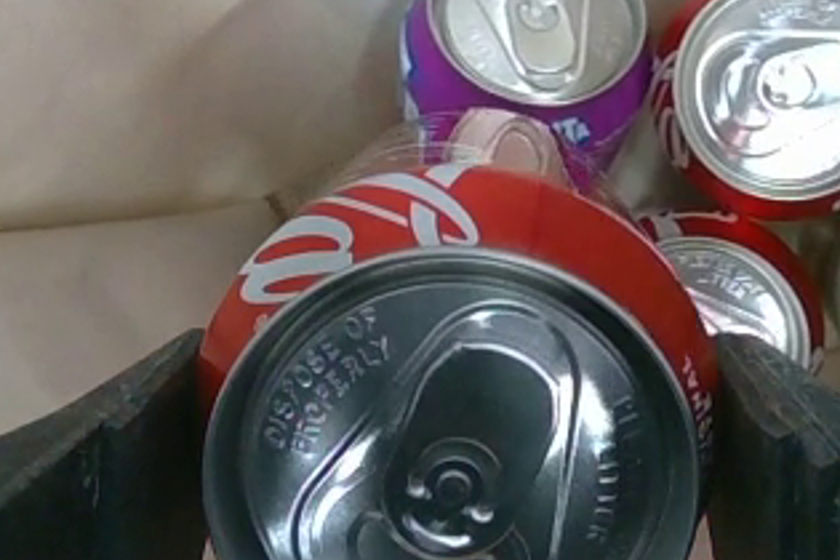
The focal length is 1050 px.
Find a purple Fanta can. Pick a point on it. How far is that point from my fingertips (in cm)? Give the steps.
Where the fingertips would meet: pixel (470, 349), depth ≈ 14.9 cm
Purple Fanta can: pixel (529, 22), depth ≈ 25.6 cm
Ahead = object depth − fingertip depth = 25.6 − 14.9 = 10.7 cm
Right of the fingertips ≈ 0.9 cm
Down from the fingertips ≈ -6.8 cm
Distance = √(ahead² + right² + down²) = √(10.7² + 0.9² + (-6.8)²) = 12.7 cm
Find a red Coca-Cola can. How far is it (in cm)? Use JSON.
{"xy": [782, 86], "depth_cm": 24.3}
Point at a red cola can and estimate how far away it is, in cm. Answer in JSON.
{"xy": [457, 366], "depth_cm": 11.1}
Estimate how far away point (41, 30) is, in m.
0.210
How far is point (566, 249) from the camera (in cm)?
11.5
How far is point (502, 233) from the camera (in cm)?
11.4
